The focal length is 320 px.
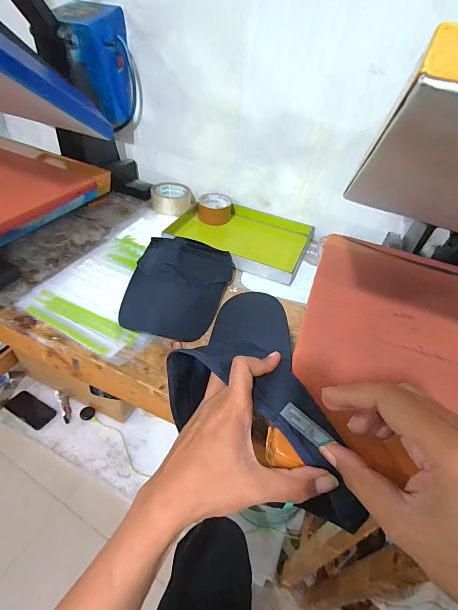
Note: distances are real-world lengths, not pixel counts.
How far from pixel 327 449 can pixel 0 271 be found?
63.2 centimetres

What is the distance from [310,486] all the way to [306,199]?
2.157 ft

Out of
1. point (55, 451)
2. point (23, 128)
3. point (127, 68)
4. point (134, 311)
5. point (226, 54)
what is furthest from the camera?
point (55, 451)

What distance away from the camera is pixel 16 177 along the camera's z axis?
57.0cm

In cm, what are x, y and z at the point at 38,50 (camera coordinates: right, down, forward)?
(-37.2, -49.9, 62.6)

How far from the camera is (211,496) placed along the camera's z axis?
25.7cm

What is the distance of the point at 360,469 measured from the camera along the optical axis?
21.5cm

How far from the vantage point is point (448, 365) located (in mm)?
343

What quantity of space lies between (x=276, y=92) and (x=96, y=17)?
0.375 m

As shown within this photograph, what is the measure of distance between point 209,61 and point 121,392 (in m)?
0.663

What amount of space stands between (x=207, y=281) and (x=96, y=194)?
0.886 ft

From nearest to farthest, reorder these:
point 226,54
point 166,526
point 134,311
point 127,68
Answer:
point 166,526 → point 134,311 → point 226,54 → point 127,68

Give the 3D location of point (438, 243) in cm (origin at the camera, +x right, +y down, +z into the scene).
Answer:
(45.7, -13.3, 69.7)

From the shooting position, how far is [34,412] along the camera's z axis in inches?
42.93

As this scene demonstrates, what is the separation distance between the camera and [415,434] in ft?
0.593

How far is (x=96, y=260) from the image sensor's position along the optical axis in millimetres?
641

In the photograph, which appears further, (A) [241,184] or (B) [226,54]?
(A) [241,184]

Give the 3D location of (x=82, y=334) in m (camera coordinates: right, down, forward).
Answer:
(-0.232, 0.047, 0.505)

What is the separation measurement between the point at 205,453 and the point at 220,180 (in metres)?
0.677

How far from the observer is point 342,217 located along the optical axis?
721mm

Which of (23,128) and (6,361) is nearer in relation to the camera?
(23,128)

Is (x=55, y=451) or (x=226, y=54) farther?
(x=55, y=451)

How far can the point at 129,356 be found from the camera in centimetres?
48.7
